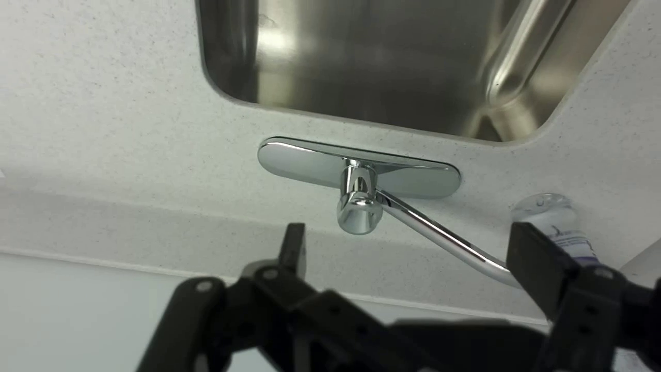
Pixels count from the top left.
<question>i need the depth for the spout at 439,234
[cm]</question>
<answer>42 centimetres.</answer>
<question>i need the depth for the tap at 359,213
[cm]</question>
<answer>40 centimetres.</answer>
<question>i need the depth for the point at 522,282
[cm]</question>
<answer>15 centimetres.</answer>
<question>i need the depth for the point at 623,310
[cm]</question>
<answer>10 centimetres.</answer>
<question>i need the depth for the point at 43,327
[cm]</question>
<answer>44 centimetres.</answer>
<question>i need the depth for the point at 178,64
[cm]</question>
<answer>39 centimetres.</answer>
